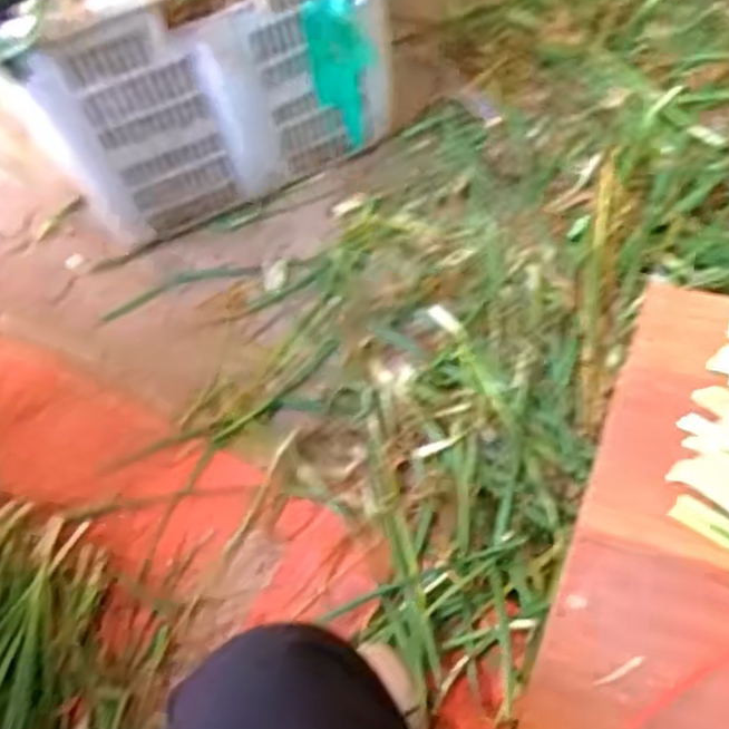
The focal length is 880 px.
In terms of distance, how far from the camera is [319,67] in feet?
3.308

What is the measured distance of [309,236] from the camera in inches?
43.45

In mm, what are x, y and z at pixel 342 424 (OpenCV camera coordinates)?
(-18, 67, 956)

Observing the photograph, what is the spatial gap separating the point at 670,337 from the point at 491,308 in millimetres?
351

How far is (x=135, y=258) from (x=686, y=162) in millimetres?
652

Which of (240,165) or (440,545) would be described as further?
(240,165)

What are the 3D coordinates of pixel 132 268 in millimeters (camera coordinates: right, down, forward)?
(-271, -111, 1113)

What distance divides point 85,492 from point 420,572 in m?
0.362

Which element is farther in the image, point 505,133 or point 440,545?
point 505,133

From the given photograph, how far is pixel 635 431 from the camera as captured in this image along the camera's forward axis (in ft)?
2.011

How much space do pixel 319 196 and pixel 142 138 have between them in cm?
23.1

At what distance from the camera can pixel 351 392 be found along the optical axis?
37.93 inches

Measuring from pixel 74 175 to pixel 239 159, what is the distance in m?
0.180

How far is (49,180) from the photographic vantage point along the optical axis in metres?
1.020

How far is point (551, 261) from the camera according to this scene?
3.119 feet

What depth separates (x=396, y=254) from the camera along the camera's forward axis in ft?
3.449

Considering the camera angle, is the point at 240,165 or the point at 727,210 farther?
the point at 240,165

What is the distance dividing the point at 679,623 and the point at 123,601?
570 mm

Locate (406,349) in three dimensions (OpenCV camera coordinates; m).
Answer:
(0.054, -0.015, 1.027)

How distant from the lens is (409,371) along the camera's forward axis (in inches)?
37.32

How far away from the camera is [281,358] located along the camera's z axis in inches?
40.56
